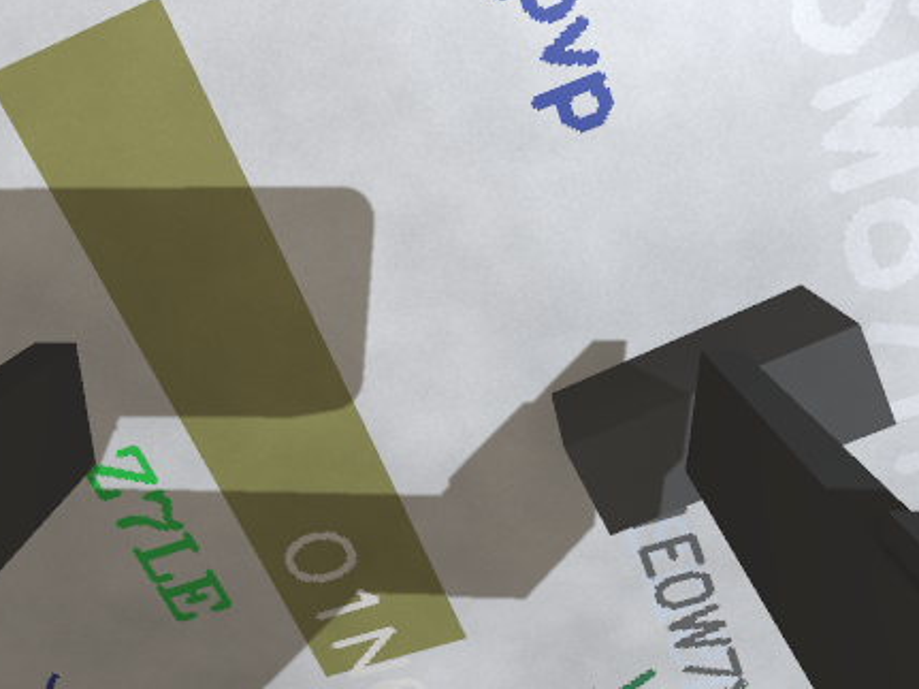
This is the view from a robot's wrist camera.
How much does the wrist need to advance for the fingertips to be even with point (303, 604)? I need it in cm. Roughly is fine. 4 centimetres
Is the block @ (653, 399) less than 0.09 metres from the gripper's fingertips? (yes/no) yes
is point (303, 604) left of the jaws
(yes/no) yes
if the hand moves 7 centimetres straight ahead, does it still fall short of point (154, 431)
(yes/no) no
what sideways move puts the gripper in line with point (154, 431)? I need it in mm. 61 millimetres left
